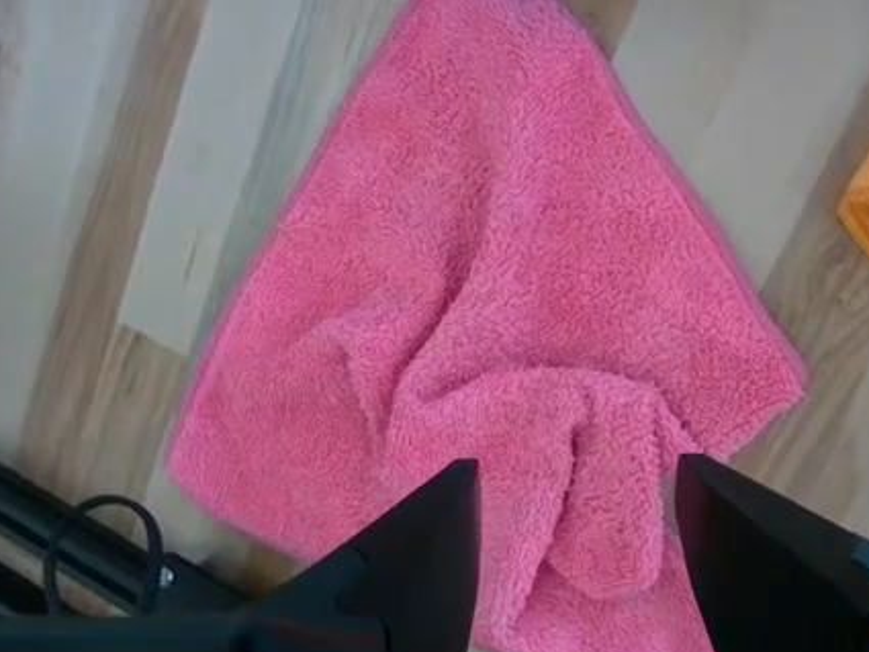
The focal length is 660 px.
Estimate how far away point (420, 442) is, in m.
0.266
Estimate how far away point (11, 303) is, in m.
0.335
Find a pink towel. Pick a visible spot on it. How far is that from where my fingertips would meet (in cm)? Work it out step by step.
Where the fingertips would meet: pixel (574, 486), depth ≈ 11.0 cm
Pink towel: pixel (495, 311), depth ≈ 26.2 cm
Ahead = object depth − fingertip depth = 26.2 − 11.0 = 15.2 cm
Right of the fingertips ≈ -1.7 cm
Down from the fingertips ≈ -4.2 cm
Distance = √(ahead² + right² + down²) = √(15.2² + (-1.7)² + (-4.2)²) = 15.9 cm
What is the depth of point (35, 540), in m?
0.328
